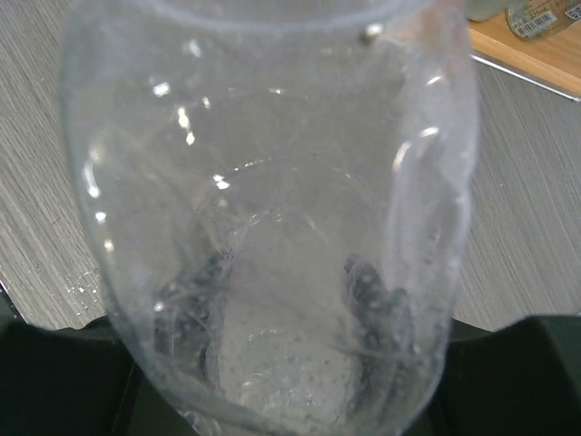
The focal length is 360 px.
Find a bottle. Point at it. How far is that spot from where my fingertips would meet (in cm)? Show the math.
Where the fingertips would meet: pixel (285, 260), depth ≈ 14.9 cm
Bottle: pixel (349, 111), depth ≈ 31.3 cm
Ahead = object depth - fingertip depth = 31.3 - 14.9 = 16.4 cm
Right of the fingertips ≈ 5.4 cm
Down from the fingertips ≈ -11.2 cm
Total distance = √(ahead² + right² + down²) = √(16.4² + 5.4² + (-11.2)²) = 20.6 cm
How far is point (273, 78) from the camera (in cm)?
28.4
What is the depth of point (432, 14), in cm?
34.2
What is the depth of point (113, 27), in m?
0.248
